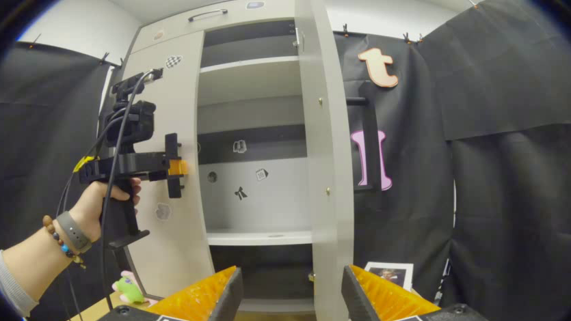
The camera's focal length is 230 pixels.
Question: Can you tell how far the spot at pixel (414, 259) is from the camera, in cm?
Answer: 89.7 cm

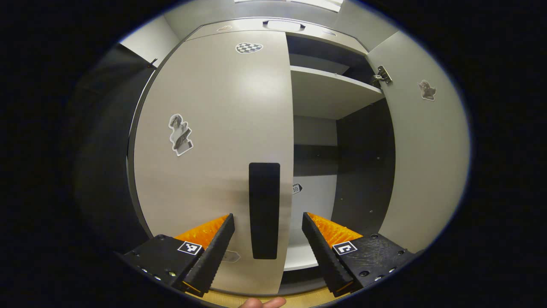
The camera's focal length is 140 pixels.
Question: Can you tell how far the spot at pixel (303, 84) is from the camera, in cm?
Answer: 23.6 cm

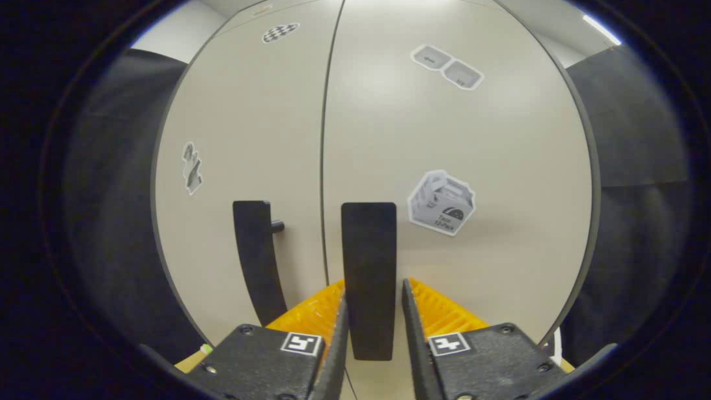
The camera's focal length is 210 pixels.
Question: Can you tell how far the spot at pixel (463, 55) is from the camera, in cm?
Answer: 12.3 cm

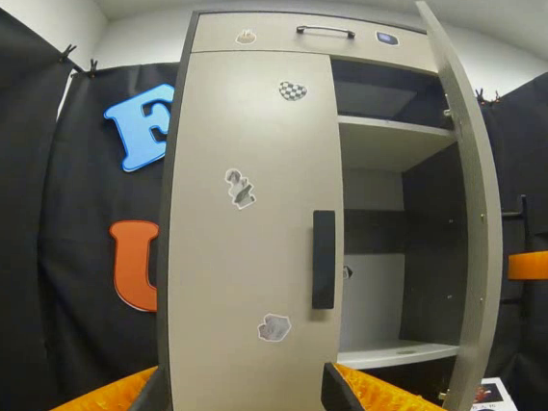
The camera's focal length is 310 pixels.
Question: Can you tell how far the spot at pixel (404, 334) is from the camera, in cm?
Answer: 64.8 cm

